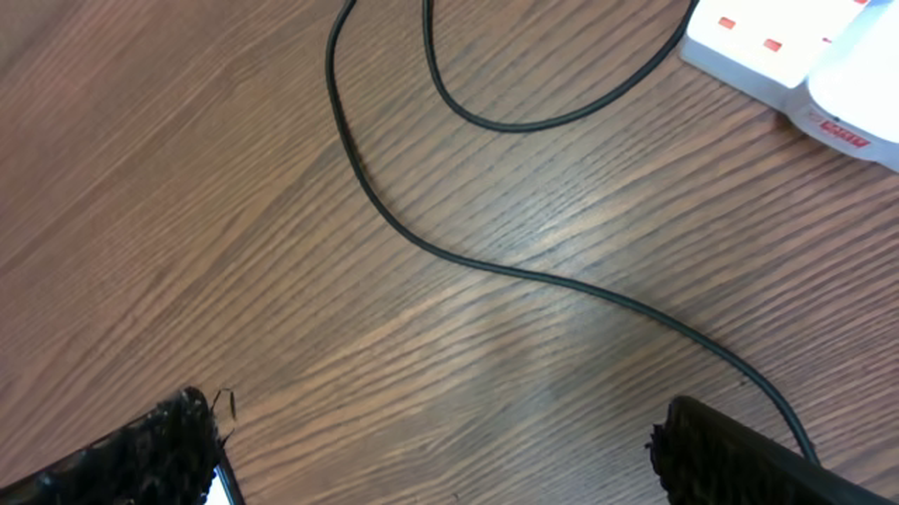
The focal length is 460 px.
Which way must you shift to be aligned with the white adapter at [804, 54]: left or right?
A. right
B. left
A
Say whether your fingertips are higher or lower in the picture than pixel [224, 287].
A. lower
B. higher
A
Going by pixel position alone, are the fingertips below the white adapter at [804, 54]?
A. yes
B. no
A
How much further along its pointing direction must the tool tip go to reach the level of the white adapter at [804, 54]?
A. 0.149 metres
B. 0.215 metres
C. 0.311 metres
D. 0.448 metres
A
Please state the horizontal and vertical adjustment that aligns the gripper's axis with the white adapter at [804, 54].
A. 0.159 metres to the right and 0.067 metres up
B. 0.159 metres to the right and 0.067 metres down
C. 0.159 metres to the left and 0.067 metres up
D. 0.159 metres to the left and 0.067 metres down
A
